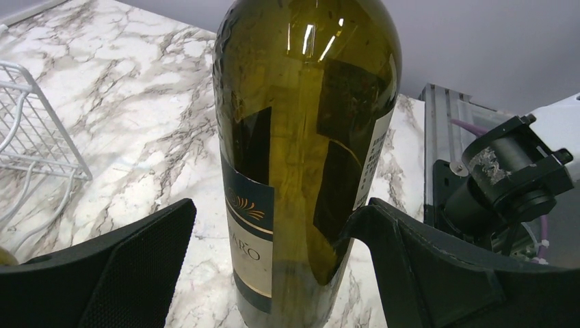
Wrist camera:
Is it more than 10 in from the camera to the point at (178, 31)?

yep

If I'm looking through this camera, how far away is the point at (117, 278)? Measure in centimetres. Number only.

8.3

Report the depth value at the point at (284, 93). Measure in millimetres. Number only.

94

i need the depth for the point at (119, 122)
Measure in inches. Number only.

15.6

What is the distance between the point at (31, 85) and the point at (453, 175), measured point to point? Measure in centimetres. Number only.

49.2

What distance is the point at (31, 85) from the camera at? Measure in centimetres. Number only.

23.3

